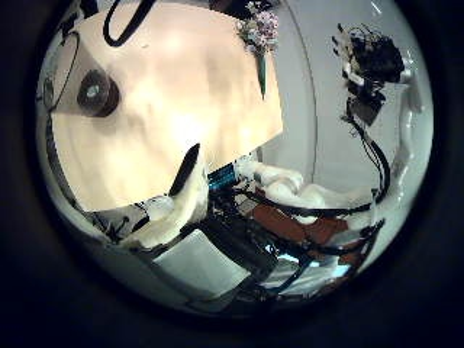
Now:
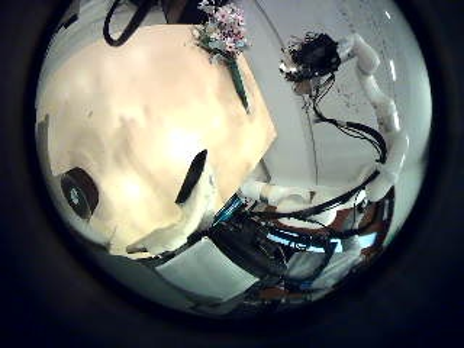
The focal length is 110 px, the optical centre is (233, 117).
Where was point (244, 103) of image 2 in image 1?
[262, 90]
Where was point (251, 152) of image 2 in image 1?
[256, 133]
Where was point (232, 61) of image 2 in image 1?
[261, 54]
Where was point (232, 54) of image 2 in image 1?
[263, 48]
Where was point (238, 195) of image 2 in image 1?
[234, 166]
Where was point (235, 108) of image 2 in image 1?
[253, 91]
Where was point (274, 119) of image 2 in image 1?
[284, 124]
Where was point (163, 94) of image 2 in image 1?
[205, 57]
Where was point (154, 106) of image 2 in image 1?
[196, 62]
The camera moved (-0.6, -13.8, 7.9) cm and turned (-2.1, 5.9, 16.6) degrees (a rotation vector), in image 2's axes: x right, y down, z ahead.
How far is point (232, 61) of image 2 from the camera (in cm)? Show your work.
Same point in image 1: (261, 54)
Lens distortion: too large to triangulate
Estimated depth ≈ 46.7 cm
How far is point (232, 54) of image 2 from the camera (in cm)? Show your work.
Same point in image 1: (263, 48)
Lens distortion: too large to triangulate
Estimated depth ≈ 44.9 cm
